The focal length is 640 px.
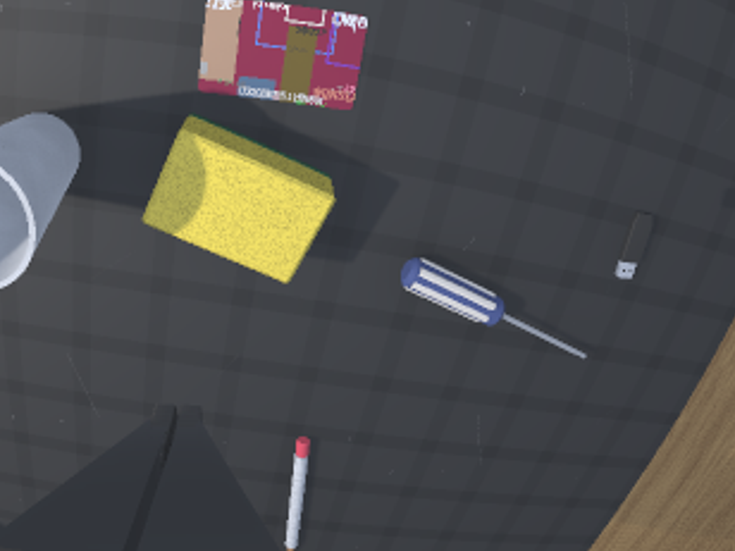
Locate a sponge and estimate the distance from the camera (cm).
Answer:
[239,199], 32.8 cm

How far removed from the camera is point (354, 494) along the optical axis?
19.60 inches

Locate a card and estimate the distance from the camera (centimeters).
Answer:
[280,53], 33.1 centimeters

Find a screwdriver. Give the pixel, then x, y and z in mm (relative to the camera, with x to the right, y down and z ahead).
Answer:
(464, 296), at (60, 13, 395)

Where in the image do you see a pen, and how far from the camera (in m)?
[297,492], 0.476 m

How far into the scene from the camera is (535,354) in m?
0.448

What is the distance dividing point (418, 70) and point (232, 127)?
10.9 cm

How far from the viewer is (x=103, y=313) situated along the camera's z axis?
0.394 m

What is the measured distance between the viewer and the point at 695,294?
440mm

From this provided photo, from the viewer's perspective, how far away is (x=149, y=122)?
0.340m

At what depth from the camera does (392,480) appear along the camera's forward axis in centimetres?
49.4

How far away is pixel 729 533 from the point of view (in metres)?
1.910

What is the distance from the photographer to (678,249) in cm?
41.9

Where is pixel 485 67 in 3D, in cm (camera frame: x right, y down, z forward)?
(6.8, -11.7, 34.8)

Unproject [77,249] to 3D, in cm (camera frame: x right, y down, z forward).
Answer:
(-18.0, -1.8, 37.0)
